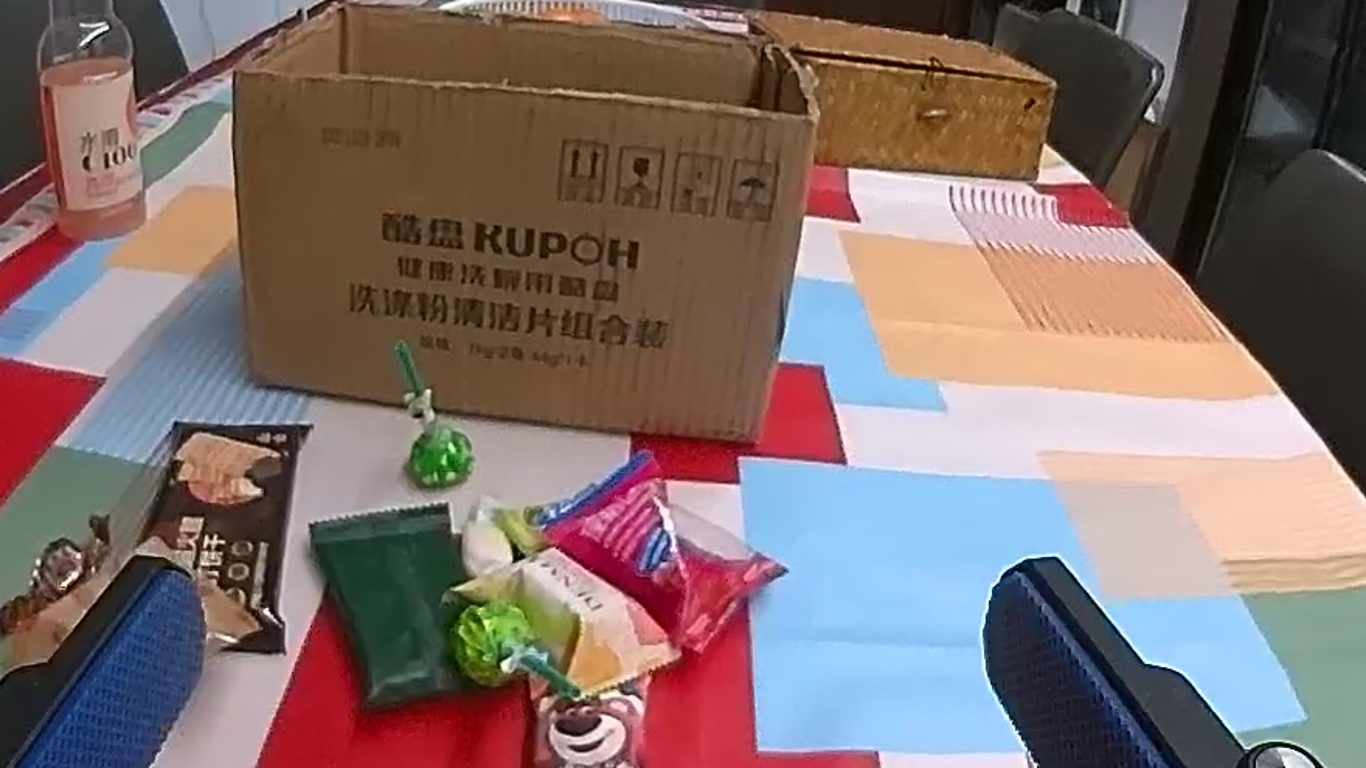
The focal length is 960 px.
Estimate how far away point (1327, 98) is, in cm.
143.2
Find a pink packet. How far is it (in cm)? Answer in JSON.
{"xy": [660, 562], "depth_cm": 31.4}
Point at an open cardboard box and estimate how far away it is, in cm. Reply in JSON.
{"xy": [528, 252], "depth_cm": 38.0}
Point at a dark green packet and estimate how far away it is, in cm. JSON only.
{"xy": [396, 601], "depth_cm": 30.7}
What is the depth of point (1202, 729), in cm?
7.0
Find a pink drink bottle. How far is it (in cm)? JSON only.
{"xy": [89, 96], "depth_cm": 51.9}
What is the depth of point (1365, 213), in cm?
57.1
